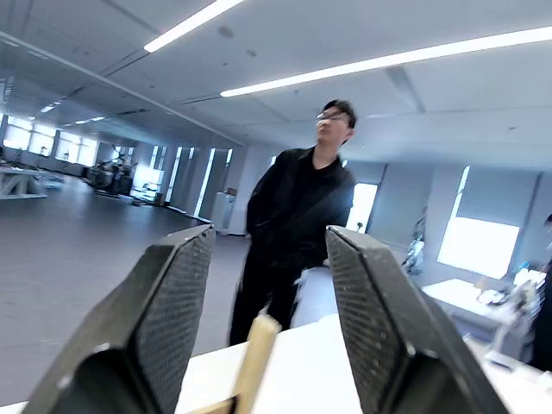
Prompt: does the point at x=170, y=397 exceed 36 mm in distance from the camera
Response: yes

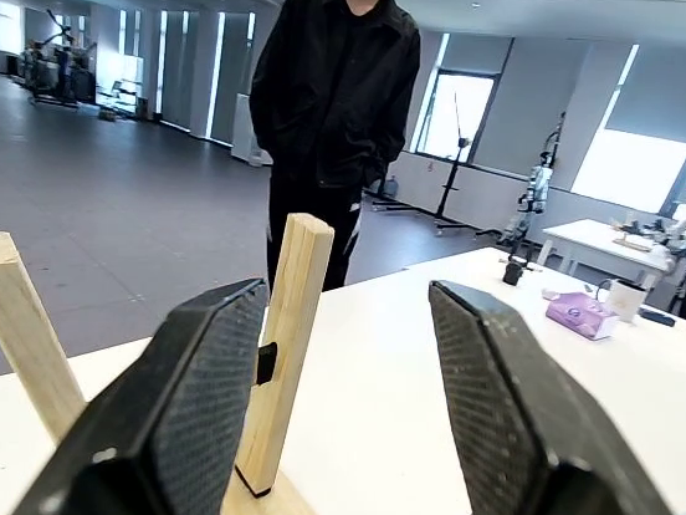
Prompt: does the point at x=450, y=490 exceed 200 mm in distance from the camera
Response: yes

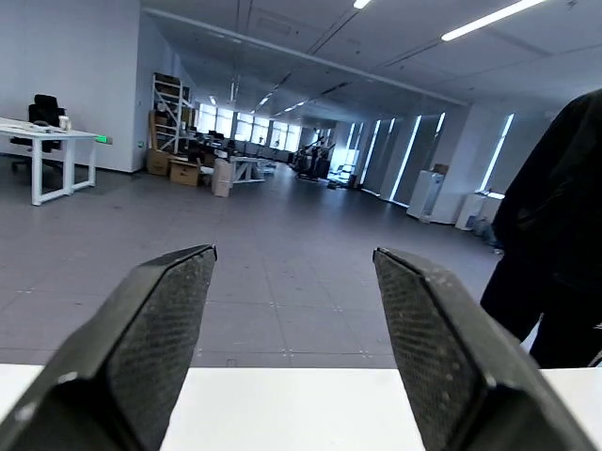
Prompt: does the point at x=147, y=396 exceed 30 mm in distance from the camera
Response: yes

